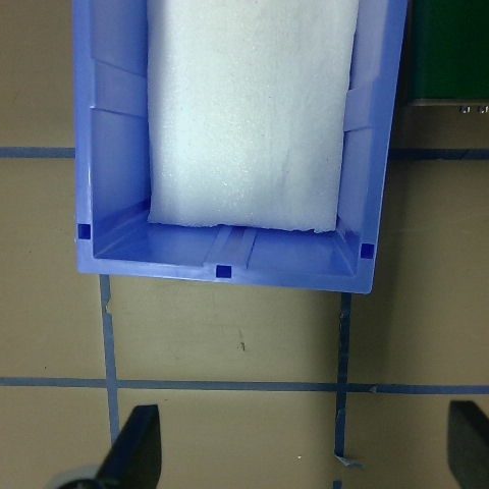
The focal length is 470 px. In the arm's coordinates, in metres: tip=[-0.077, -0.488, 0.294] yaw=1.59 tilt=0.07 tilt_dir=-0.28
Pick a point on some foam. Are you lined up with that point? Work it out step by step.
Foam: at (248, 75)
Spot straight below the gripper: (288, 288)
Gap right in the image ≈ -0.027 m
Gap up in the image ≈ 0.153 m
Image right, in the arm's axes = (cos(yaw), sin(yaw)) = (cos(1.59), sin(1.59)) = (-0.019, 1.000)
Image up, in the arm's axes = (-sin(yaw), cos(yaw)) = (-1.000, -0.019)
Move = gap right * image right + gap up * image up = -0.027 * (-0.019, 1.000) + 0.153 * (-1.000, -0.019) = (-0.152, -0.030) m
New position = tip + move = (-0.077, -0.488) + (-0.152, -0.030) = (-0.229, -0.518) m
Length of the move = sqrt((-0.152)^2 + (-0.030)^2) = 0.155 m
Lined up (within 0.02 m)? 0.155 >= 0.02, so no
